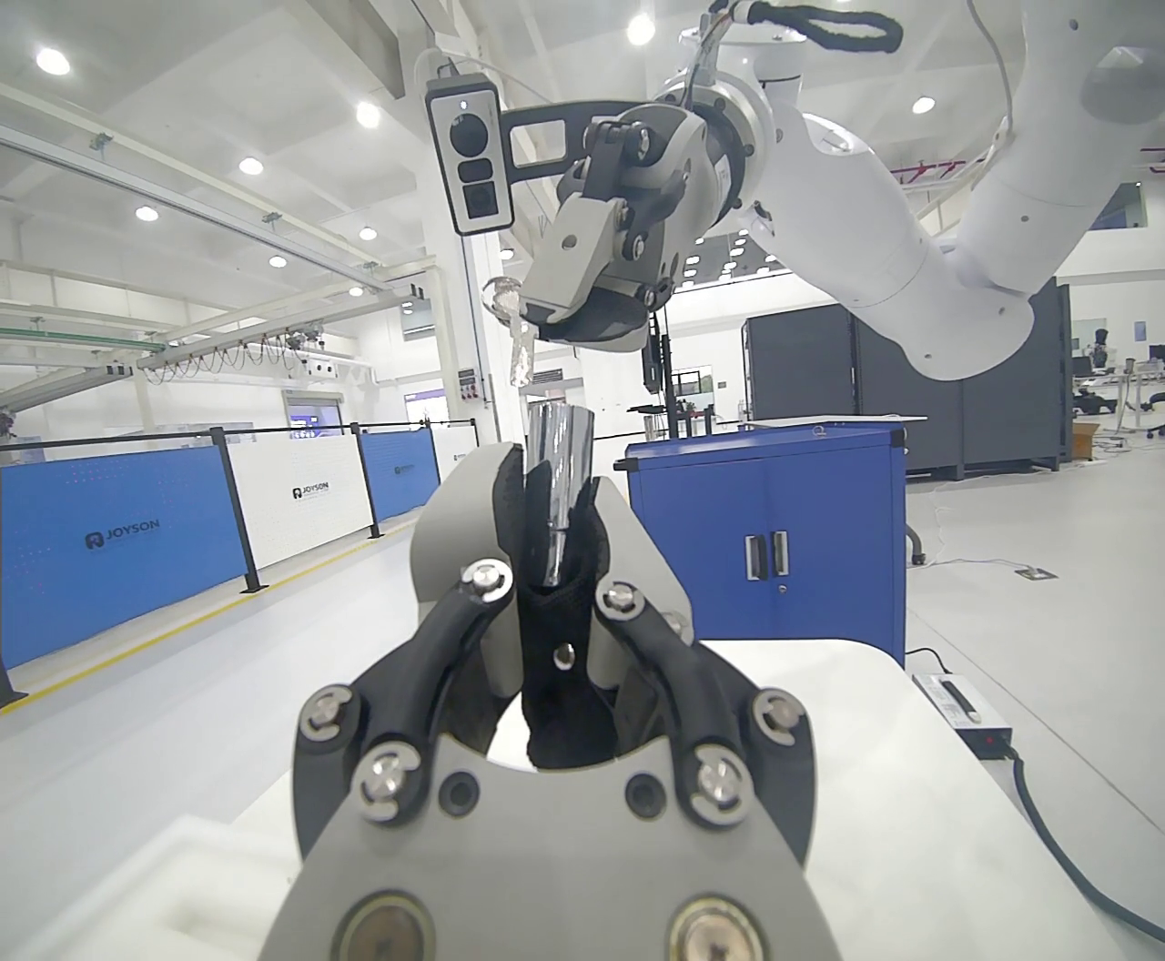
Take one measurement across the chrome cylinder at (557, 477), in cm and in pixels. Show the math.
Real size: about 5.1 cm
Endpoints: (551, 586), (562, 402)
Size in pixels = sqrt((562 - 551)^2 + (586 - 402)^2) = 184 px
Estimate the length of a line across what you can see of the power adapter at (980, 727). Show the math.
Real size: about 27.8 cm
Endpoints: (935, 673), (1006, 757)
Size in pixels = sqrt((1006 - 935)^2 + (757 - 673)^2) = 110 px
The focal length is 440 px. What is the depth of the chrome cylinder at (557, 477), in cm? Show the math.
Distance from the camera = focal length * real size / size in pixels = 440 * 5.1 / 184 = 12.2 cm
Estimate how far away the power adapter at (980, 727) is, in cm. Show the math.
Distance from the camera = focal length * real size / size in pixels = 440 * 27.8 / 110 = 111.2 cm
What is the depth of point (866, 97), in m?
4.227
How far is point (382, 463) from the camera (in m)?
4.670
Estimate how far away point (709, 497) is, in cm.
104.3
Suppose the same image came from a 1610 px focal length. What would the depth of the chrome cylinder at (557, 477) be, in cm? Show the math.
Distance from the camera = focal length * real size / size in pixels = 1610 * 5.1 / 184 = 44.6 cm
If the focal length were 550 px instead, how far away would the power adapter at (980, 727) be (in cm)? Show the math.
Distance from the camera = focal length * real size / size in pixels = 550 * 27.8 / 110 = 139.0 cm
